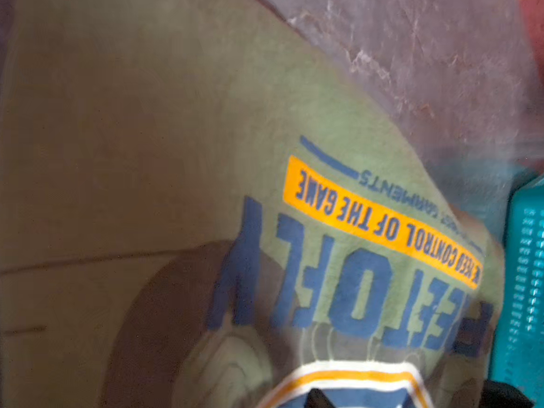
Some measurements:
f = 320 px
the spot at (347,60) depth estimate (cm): 16.4
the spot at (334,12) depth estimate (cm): 15.4
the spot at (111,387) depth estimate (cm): 7.5
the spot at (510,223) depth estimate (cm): 43.0
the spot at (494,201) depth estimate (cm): 38.9
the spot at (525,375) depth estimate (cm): 43.4
